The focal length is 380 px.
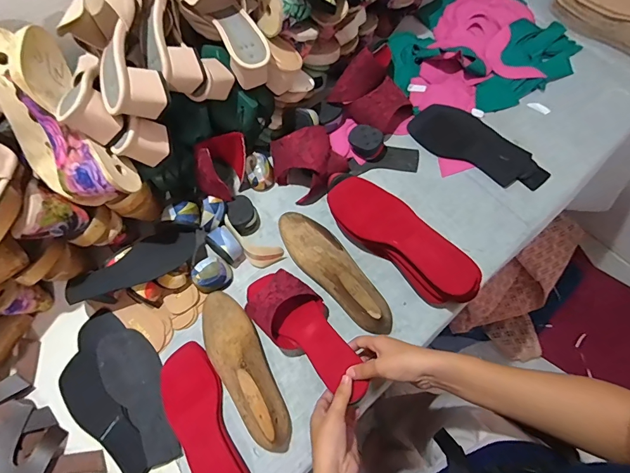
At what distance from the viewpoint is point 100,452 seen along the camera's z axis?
0.552 m

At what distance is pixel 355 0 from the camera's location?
618 millimetres

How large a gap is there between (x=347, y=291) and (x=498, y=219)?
0.981ft

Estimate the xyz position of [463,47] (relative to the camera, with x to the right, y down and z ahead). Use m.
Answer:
(0.294, -0.373, 0.751)

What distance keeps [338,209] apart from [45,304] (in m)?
0.504

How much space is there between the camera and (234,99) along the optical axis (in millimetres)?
606

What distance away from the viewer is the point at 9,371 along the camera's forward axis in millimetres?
602

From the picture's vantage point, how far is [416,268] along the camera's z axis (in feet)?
1.823

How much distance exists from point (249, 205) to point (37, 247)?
0.333m

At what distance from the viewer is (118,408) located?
561 mm

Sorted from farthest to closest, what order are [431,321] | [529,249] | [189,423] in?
[529,249], [431,321], [189,423]

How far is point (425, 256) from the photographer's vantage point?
552 mm

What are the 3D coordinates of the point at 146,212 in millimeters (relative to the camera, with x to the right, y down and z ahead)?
(-277, -39, 623)

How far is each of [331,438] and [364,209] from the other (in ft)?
1.034

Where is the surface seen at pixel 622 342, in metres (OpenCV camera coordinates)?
(1.015, 0.351, 1.255)

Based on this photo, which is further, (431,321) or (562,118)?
(562,118)

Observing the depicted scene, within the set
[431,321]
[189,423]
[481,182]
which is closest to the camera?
[189,423]

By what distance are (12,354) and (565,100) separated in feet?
3.439

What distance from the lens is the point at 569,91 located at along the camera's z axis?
70.6cm

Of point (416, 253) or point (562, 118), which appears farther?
point (562, 118)

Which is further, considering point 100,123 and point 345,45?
point 345,45

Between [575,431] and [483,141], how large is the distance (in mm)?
483

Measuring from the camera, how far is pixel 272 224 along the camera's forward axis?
0.677 metres
